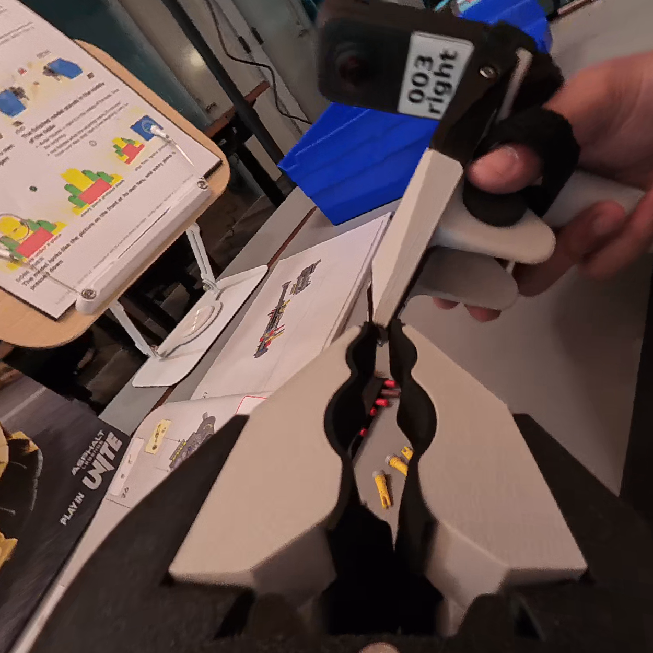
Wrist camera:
Estimate depth: the surface at x=93, y=631. Use centimeters.
=> 5.7cm
Depth comparison between the surface at x=124, y=260 and the surface at x=457, y=319: which is farther?
=> the surface at x=124, y=260
The surface at x=93, y=631 to the surface at x=373, y=285, how far? Use centimeters.
=> 11.9cm
